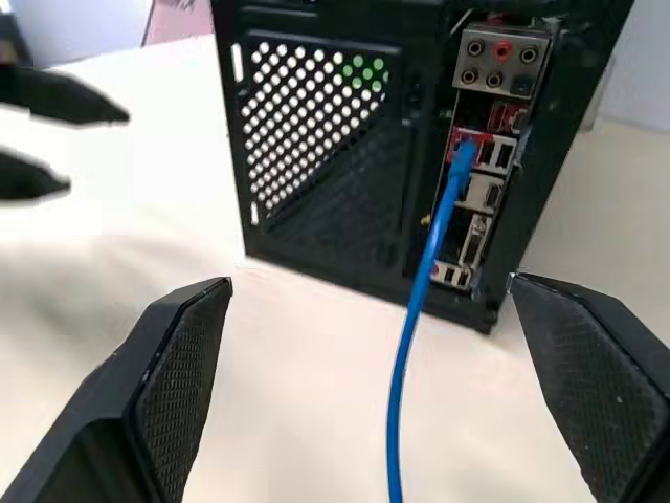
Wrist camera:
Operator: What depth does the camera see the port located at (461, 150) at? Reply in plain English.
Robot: 8.1 in, roughly.
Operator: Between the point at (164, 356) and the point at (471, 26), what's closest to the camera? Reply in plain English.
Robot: The point at (164, 356), by the look of it.
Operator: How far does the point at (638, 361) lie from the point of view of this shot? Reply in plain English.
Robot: It's about 2.5 in away.
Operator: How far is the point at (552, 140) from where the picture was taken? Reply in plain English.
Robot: Roughly 7.4 in from the viewpoint.
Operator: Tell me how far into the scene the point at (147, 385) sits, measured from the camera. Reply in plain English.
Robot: The camera is 2.4 in from the point at (147, 385).
